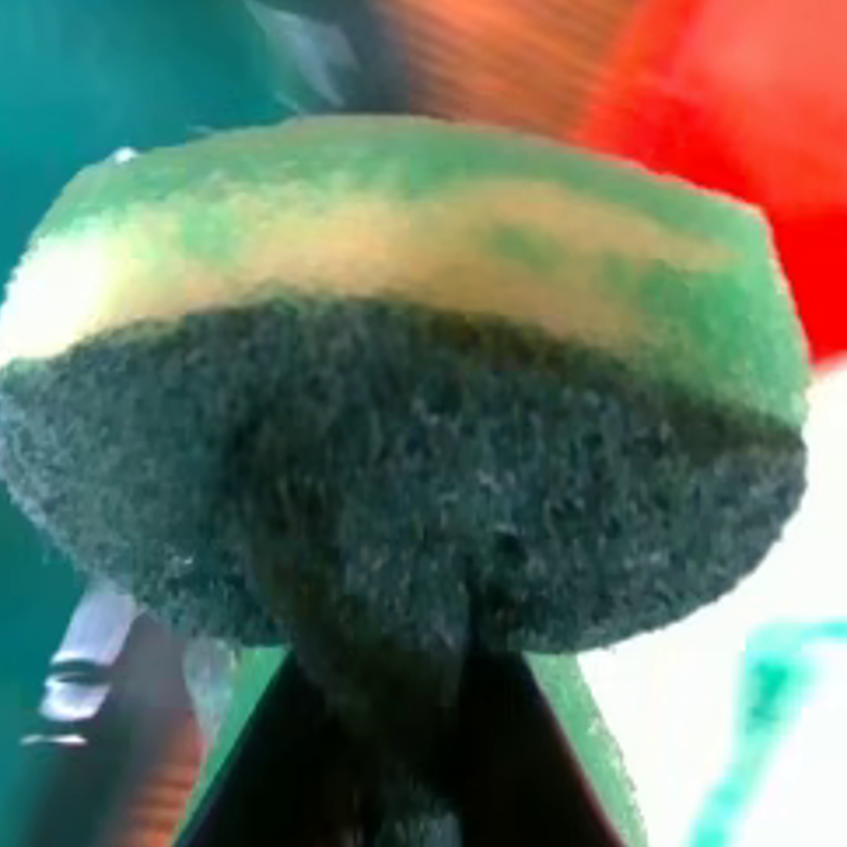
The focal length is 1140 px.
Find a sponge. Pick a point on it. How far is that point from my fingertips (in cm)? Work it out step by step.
Where the fingertips would meet: pixel (401, 679), depth ≈ 9.5 cm
Sponge: pixel (397, 358), depth ≈ 7.2 cm
Ahead = object depth - fingertip depth = 7.2 - 9.5 = -2.3 cm
Right of the fingertips ≈ 0.0 cm
Down from the fingertips ≈ -2.9 cm
Distance = √(ahead² + right² + down²) = √((-2.3)² + 0.0² + (-2.9)²) = 3.7 cm
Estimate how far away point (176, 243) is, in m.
0.077
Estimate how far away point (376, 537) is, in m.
0.076
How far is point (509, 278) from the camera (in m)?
0.074
